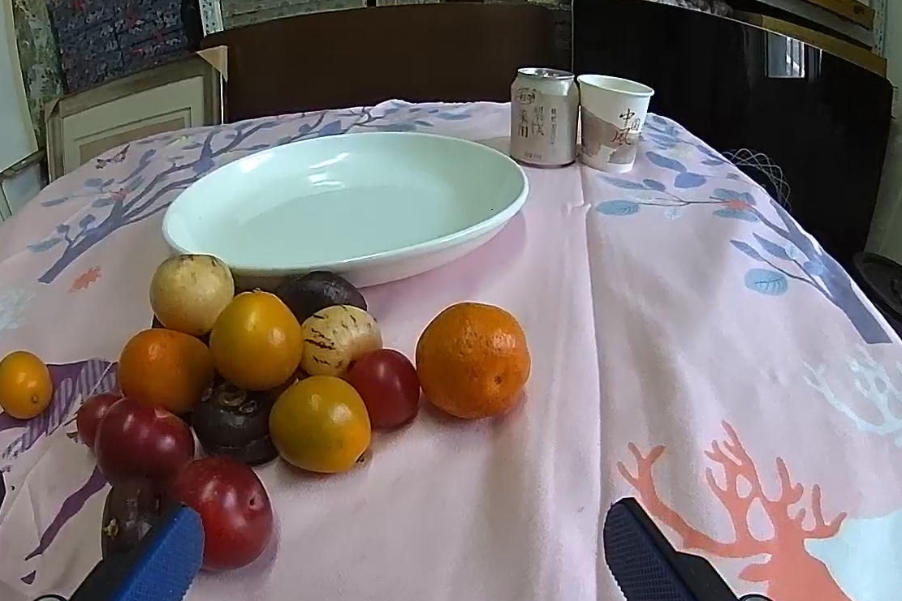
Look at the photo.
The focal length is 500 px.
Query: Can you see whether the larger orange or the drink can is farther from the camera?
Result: the drink can
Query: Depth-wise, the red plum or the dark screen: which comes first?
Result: the red plum
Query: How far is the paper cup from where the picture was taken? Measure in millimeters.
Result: 380 mm
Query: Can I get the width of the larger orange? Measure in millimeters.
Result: 45 mm
